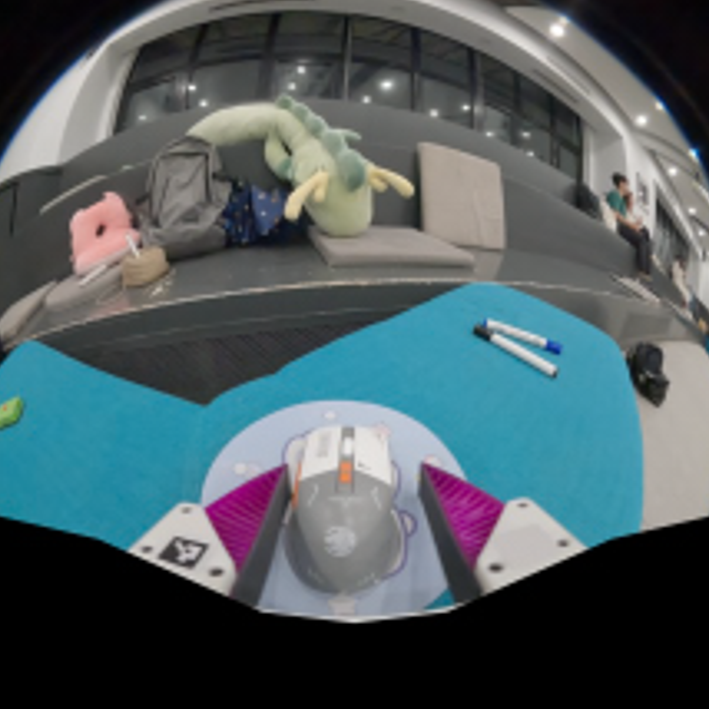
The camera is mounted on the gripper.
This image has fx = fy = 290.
**Question:** is the grey cushion at (465,197) behind the dark bag at (190,197) depth-wise
**Answer:** yes

**Question:** Please report the distance between the lens and point (250,170). (in inches) Just the number.
**Answer:** 33.4

**Question:** Estimate depth: the green plush toy at (316,150). (in inches) Just the number.
**Answer:** 27.9

**Question:** Tell me whether the turquoise mat at (167,405) is closer to the camera than point (316,336).
**Answer:** yes

**Question:** What's the camera-distance offset of point (392,154) beyond point (197,140)? (in inches) Just the number.
**Answer:** 12.6

